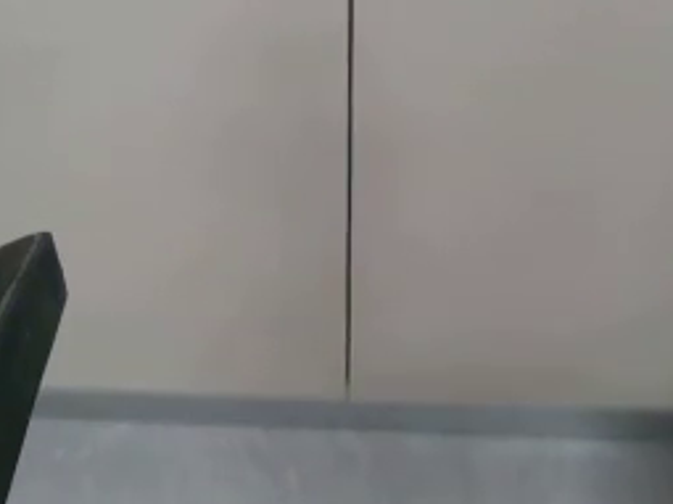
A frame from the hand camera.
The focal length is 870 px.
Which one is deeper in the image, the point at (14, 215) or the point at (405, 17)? point at (14, 215)
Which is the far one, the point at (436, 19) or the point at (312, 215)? point at (312, 215)
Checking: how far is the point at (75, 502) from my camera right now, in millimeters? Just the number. 785
